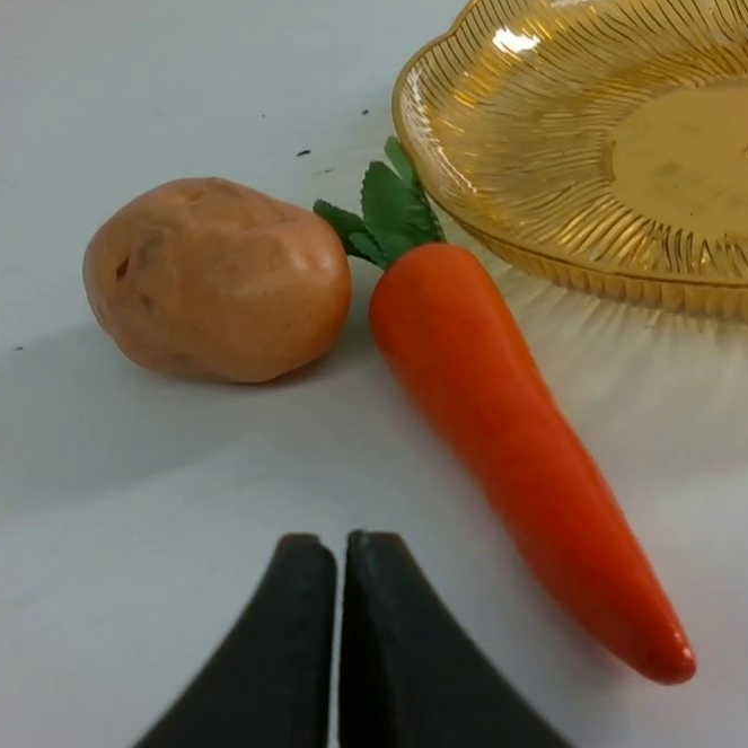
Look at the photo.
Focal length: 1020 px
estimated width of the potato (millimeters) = 85
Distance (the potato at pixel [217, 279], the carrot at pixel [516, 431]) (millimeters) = 98
